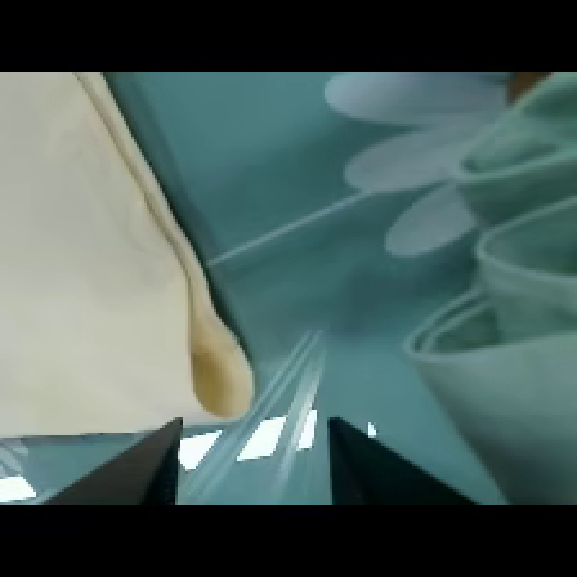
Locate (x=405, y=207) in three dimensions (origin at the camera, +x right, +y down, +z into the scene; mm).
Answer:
(42, -30, 158)

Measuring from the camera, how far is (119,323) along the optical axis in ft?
0.726

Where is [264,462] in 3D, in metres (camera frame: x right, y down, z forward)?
(0.005, 0.058, 0.240)

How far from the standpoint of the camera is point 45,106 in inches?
7.33

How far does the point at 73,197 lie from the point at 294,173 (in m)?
0.080

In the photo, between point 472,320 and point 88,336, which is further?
point 88,336

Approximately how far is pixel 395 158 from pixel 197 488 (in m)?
0.178

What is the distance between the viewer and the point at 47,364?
0.836 ft

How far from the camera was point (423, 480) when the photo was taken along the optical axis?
0.144 metres

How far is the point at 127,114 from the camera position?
179 millimetres

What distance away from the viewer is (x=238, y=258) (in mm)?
190

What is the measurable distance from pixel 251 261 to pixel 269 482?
10.3cm

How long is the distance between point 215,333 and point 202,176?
0.055m

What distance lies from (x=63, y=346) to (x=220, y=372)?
73mm

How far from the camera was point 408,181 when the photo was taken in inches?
6.06

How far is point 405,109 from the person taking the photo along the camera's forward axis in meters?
0.145

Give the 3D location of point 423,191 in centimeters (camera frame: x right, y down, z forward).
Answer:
(4.5, -3.4, 15.4)

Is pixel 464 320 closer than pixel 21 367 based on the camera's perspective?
Yes

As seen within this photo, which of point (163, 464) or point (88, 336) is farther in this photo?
point (88, 336)

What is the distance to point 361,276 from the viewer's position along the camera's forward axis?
0.175 meters
